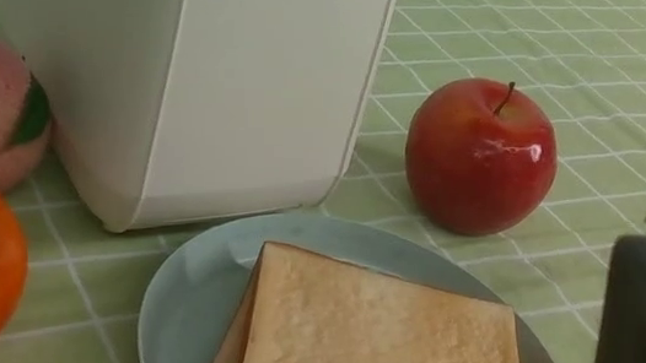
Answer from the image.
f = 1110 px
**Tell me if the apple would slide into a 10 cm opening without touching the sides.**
Yes

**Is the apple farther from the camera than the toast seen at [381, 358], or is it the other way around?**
The apple

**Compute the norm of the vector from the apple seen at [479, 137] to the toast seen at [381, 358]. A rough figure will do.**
Approx. 15 cm

